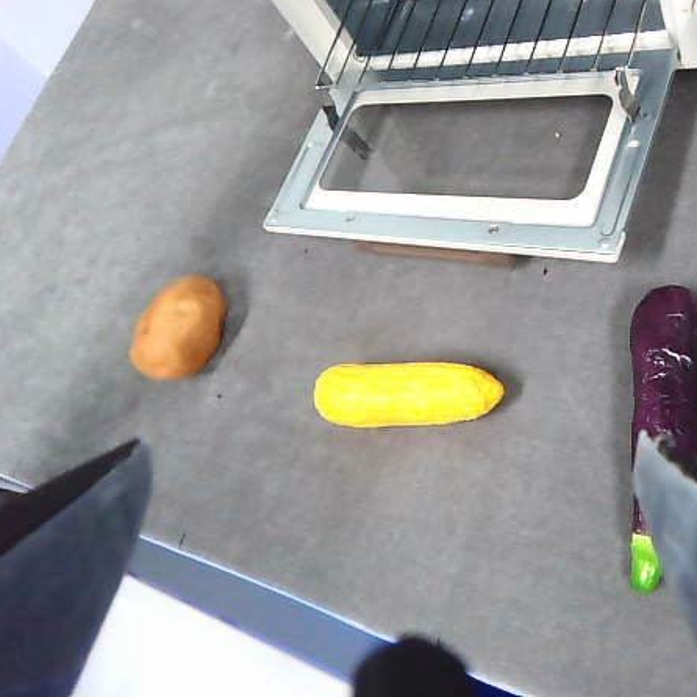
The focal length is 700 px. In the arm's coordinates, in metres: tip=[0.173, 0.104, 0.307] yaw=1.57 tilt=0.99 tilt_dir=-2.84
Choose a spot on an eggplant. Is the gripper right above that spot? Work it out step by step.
Eggplant: pixel (671, 375)
Where the gripper would land: (631, 648)
Error right in the picture ≈ 0.048 m
Error up in the picture ≈ 0.127 m
Picture right, in the arm's axes = (cos(yaw), sin(yaw)) = (cos(1.57), sin(1.57)) = (0.001, 1.000)
Picture up, in the arm's axes = (-sin(yaw), cos(yaw)) = (-1.000, 0.001)
Move = error right * picture right + error up * picture up = 0.048 * (0.001, 1.000) + 0.127 * (-1.000, 0.001) = (-0.127, 0.048) m
New position = tip + move = (0.173, 0.104) + (-0.127, 0.048) = (0.046, 0.152) m
Distance to move = sqrt((-0.127)^2 + 0.048^2) = 0.136 m
Lined up (within 0.02 m)? 0.136 >= 0.02, so no
